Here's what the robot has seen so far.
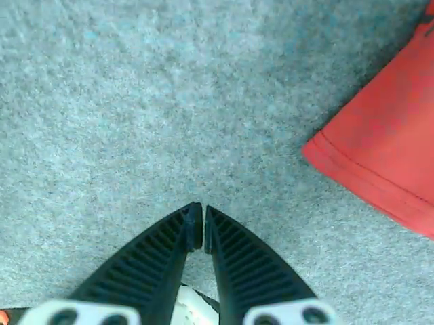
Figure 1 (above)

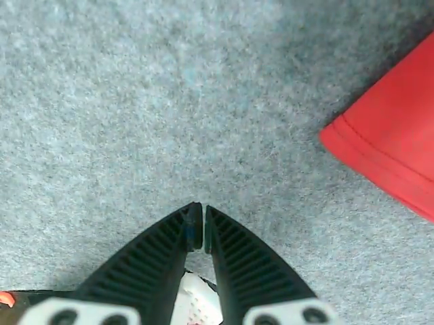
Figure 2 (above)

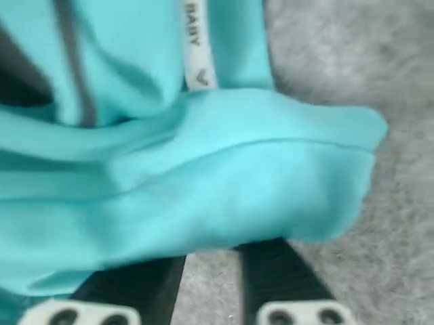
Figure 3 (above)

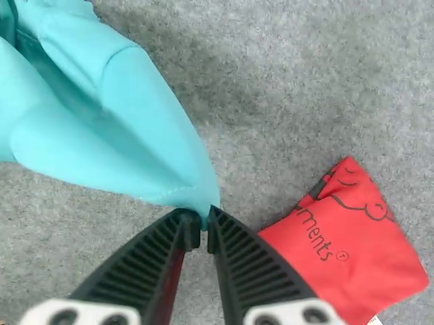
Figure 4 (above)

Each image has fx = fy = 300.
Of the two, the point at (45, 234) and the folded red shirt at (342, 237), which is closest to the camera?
the point at (45, 234)
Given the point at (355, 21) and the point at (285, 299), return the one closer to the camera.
the point at (285, 299)
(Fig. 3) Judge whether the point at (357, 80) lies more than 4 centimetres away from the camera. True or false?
true
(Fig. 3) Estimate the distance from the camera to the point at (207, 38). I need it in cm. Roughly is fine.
9 centimetres
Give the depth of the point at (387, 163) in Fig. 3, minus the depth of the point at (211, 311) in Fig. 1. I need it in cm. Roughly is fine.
-16 centimetres
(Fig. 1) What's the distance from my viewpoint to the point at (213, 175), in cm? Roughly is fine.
20 centimetres
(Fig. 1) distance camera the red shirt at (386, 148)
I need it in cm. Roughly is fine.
16 centimetres
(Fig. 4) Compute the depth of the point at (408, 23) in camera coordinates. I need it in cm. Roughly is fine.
30 centimetres
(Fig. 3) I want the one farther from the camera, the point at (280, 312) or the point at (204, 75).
the point at (204, 75)
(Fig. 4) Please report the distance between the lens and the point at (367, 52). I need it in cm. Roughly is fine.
30 centimetres
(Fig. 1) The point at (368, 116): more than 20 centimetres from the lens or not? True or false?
false
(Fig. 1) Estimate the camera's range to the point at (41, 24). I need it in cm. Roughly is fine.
16 centimetres
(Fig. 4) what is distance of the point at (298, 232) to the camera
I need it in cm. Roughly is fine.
28 centimetres
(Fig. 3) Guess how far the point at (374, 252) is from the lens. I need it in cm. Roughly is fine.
13 centimetres
